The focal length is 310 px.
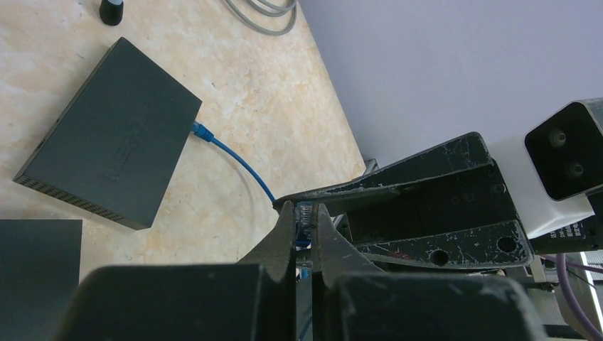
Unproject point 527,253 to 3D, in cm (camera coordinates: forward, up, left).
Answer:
(14.7, -4.1, -10.7)

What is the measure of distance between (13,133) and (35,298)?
0.124m

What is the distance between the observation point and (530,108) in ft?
2.098

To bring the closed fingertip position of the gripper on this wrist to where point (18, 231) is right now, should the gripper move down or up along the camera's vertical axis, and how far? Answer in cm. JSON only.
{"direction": "down", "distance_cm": 2.2}

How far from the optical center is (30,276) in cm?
20.2

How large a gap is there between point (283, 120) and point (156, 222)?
0.288 meters

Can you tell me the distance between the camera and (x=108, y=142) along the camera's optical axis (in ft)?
0.861

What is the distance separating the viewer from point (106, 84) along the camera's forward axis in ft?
0.891

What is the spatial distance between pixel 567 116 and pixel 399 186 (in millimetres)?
89

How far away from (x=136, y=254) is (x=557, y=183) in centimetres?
32.4

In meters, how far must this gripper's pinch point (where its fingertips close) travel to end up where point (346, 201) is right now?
0.030

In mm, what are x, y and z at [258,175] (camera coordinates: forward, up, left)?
(424, -7, 66)

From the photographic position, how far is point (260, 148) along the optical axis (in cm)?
46.6

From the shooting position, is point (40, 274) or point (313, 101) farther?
point (313, 101)

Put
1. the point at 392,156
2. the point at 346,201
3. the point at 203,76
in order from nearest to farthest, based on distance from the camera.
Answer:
the point at 346,201
the point at 203,76
the point at 392,156

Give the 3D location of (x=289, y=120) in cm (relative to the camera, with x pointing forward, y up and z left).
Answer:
(54.8, 8.9, 3.0)

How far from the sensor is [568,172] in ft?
0.509

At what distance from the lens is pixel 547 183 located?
162 mm

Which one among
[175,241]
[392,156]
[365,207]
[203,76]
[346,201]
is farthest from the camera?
[392,156]

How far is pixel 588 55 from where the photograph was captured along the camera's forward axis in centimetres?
56.8

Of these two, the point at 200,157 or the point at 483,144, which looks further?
the point at 200,157

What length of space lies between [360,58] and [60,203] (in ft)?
2.184

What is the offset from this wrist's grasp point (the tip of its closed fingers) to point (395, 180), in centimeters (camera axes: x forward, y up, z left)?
(2.3, 1.4, -5.0)

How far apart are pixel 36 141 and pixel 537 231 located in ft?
1.166

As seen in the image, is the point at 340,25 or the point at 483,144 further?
the point at 340,25

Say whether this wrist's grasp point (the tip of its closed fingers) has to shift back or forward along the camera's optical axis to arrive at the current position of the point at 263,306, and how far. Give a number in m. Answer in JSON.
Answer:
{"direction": "back", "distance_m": 0.110}

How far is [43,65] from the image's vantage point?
0.257m
